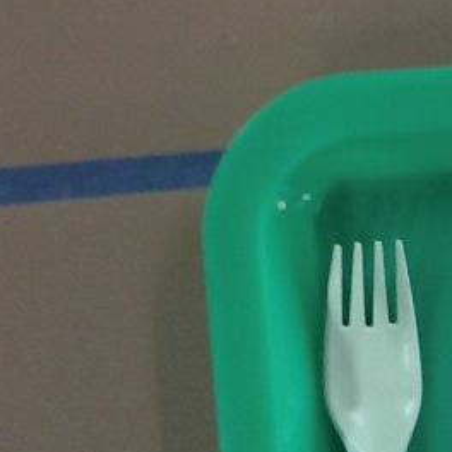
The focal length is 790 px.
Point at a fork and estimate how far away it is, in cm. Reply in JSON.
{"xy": [370, 358], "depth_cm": 20.3}
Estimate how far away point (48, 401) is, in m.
0.211
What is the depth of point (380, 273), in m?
0.208
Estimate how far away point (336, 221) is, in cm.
21.0
